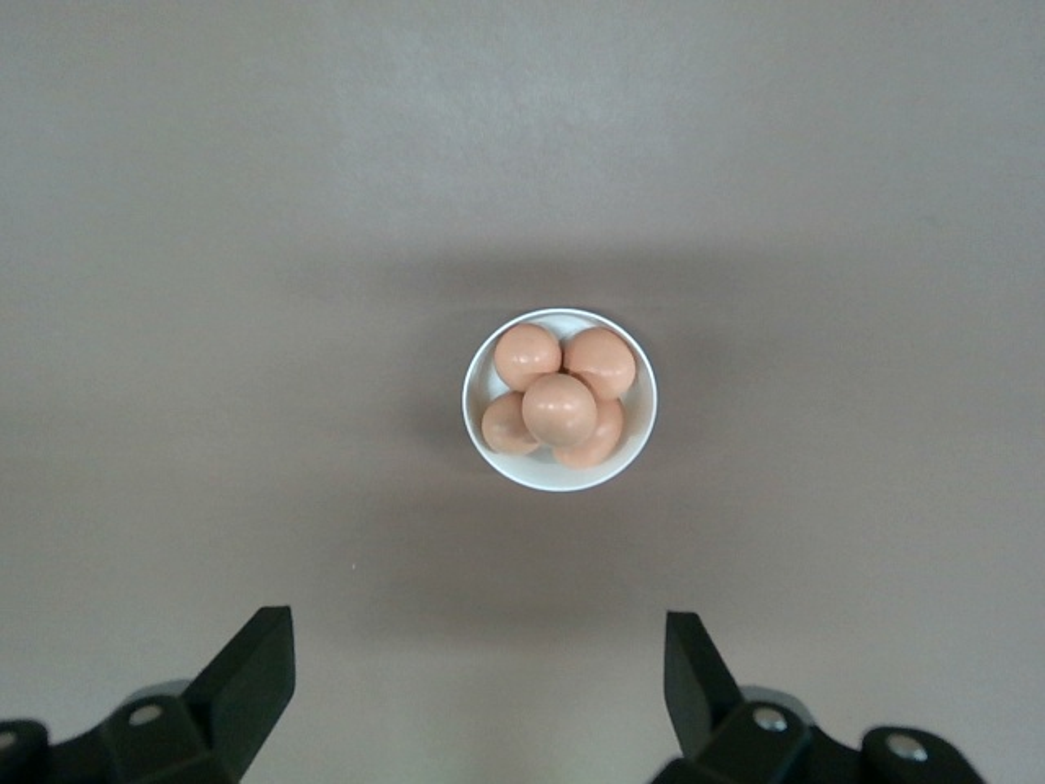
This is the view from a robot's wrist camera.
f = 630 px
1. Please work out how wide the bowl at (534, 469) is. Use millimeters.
approx. 121 mm
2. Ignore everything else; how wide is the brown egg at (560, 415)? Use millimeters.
approx. 42 mm
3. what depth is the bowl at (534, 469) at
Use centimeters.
approx. 41.4 cm
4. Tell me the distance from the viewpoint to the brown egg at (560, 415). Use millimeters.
approx. 360 mm
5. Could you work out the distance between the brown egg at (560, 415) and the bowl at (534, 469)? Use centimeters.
approx. 6.7 cm
